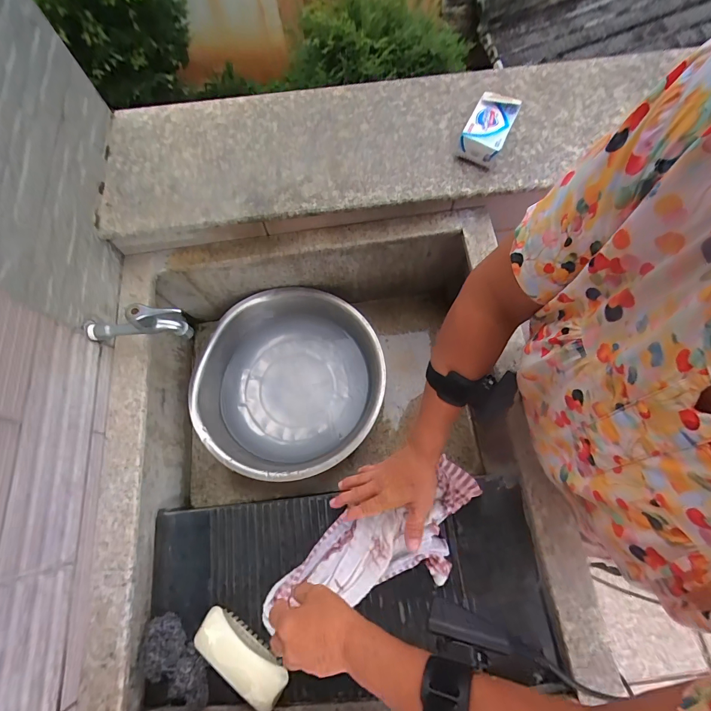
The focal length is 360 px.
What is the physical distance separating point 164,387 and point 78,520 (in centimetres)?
24.7

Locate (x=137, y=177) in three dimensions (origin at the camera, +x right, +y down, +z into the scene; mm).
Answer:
(-333, -272, 547)

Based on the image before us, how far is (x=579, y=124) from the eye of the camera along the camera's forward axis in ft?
1.825

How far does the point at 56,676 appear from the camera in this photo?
1.243ft

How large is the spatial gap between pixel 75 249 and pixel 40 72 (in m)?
0.216

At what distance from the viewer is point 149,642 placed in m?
0.483

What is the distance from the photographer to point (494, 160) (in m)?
0.536

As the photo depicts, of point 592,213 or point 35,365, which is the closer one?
point 592,213

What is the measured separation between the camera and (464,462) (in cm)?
65.9

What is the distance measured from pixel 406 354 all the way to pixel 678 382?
1.747 feet

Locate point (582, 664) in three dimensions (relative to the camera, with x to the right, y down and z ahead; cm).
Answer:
(24.6, 33.6, 38.9)

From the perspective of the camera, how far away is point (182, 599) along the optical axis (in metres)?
0.519

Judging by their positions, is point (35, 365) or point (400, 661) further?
point (35, 365)

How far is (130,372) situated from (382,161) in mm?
489

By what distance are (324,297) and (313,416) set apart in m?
0.230

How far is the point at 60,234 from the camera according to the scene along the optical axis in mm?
455

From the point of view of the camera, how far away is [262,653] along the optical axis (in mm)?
451

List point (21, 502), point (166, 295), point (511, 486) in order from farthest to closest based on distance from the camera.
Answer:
point (166, 295) > point (511, 486) > point (21, 502)

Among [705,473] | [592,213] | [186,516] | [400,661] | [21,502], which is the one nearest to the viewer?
[705,473]

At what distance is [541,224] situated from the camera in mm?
275

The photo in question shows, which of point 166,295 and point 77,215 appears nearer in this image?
point 77,215

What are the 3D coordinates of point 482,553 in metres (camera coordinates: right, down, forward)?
(0.165, 0.259, 0.467)

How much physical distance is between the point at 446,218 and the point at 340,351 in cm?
30.5
